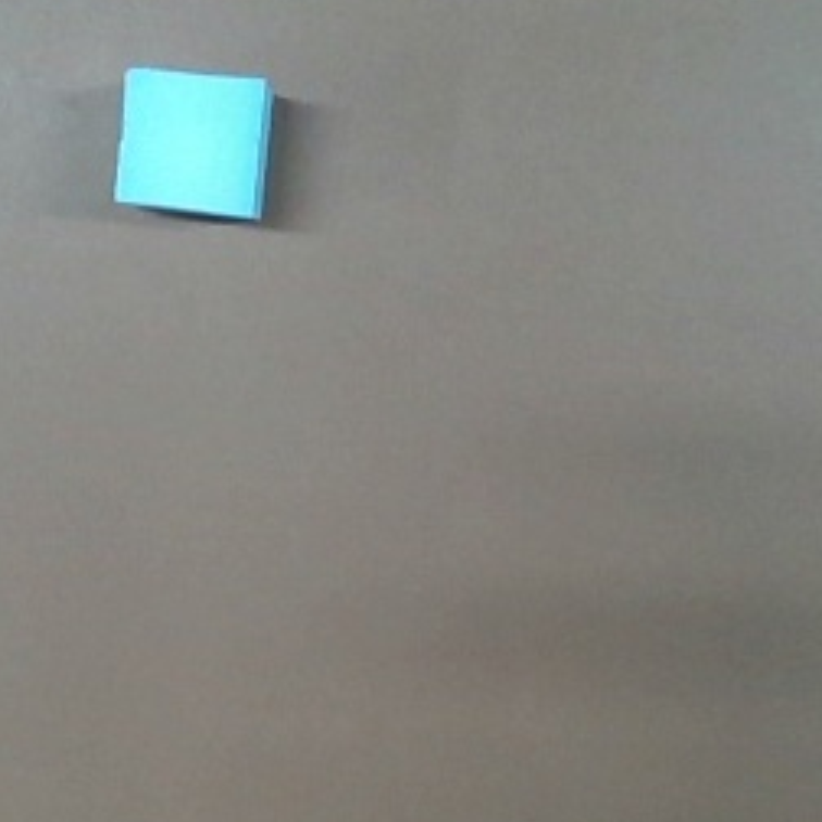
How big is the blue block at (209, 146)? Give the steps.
Real size ≈ 7.0 cm
Endpoints: (117, 138), (276, 153)
Size in pixels = √((276 - 117)² + (153 - 138)²) = 160 px
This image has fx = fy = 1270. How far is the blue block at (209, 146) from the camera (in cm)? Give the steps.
Depth = focal length × real size / size in pixels = 1270 × 7.0 / 160 = 55.6 cm
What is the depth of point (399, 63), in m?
0.595
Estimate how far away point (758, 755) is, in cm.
65.0
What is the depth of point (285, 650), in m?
0.650
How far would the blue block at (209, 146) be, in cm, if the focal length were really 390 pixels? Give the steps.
Depth = focal length × real size / size in pixels = 390 × 7.0 / 160 = 17.1 cm
